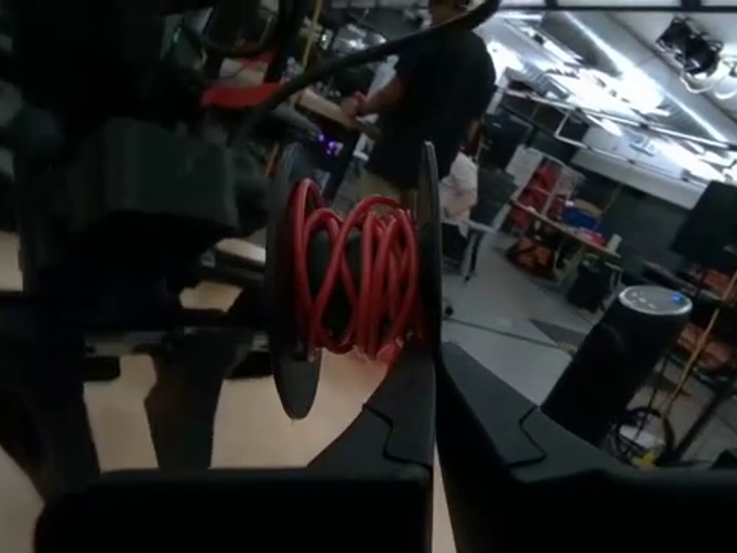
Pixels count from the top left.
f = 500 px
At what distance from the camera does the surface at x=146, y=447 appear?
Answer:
0.4 metres
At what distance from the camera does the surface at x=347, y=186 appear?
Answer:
3.4 metres
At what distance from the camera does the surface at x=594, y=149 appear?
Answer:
5.2 metres
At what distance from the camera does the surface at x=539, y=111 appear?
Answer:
5.4 metres
